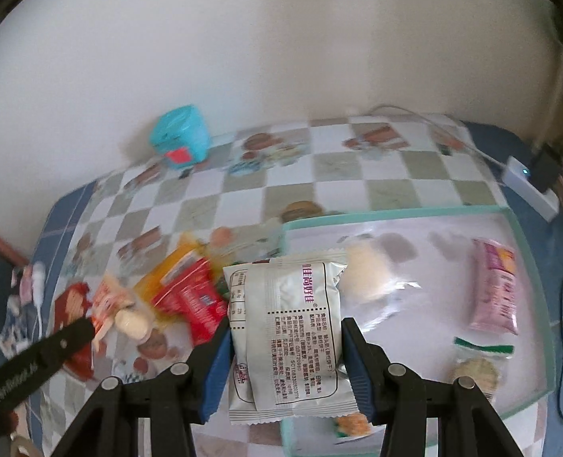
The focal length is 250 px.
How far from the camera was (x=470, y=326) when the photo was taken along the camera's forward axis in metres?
0.179

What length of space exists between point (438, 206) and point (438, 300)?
0.409ft

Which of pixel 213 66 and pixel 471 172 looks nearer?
pixel 471 172

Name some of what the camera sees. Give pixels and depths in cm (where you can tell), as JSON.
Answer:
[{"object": "teal-rimmed tray", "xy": [533, 296]}, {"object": "white foil packet", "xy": [289, 332], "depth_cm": 9.7}]

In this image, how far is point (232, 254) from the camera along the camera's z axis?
28.5 centimetres

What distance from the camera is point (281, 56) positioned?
0.316m

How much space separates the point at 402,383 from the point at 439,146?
38.4 cm

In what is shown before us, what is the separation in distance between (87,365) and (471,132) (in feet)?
2.064

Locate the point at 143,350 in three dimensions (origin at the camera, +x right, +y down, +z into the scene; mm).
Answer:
(-170, 143, 237)

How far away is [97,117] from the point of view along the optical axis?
369mm

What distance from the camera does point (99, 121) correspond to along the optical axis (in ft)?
1.239

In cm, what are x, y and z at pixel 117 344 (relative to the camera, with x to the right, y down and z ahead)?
(-22.1, 14.6, 24.7)

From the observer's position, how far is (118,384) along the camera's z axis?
0.182 feet

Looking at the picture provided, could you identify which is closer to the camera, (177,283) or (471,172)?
(177,283)

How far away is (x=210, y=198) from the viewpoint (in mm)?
347

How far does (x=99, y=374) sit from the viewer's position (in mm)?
225

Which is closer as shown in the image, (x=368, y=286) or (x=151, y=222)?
(x=368, y=286)

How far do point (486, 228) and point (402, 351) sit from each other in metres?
0.191
